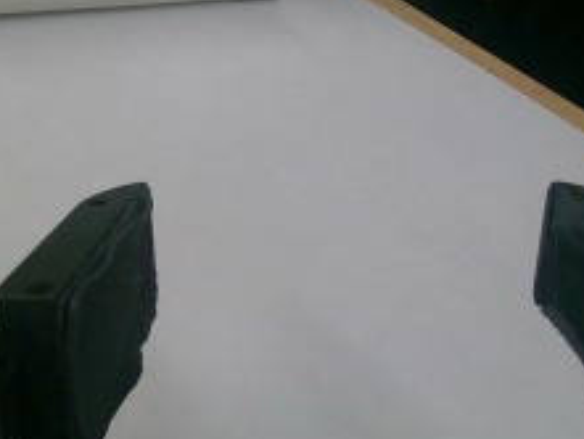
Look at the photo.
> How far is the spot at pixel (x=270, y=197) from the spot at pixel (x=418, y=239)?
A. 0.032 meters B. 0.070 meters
B
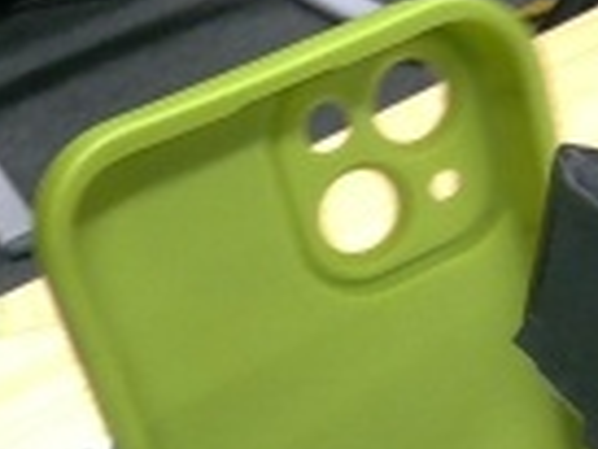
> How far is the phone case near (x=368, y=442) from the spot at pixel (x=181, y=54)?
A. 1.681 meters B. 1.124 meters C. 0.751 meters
A
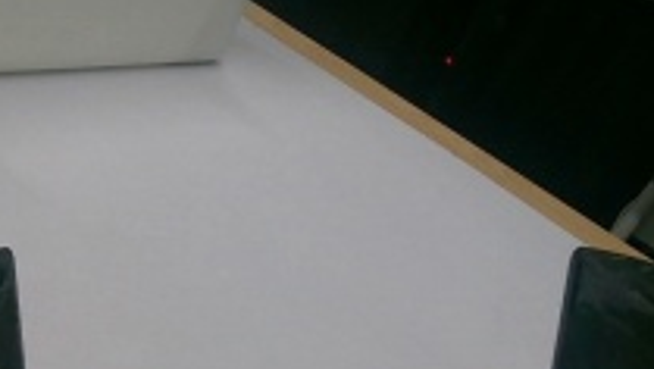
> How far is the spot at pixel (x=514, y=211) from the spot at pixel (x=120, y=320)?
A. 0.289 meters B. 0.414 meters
A
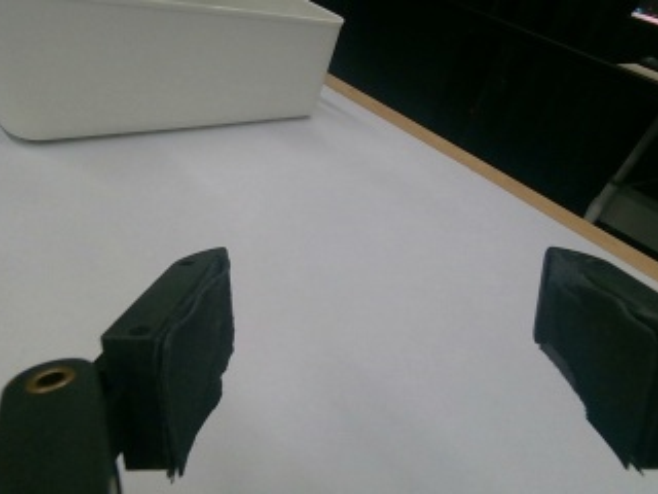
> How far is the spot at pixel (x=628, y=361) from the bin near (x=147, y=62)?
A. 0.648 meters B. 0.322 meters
B
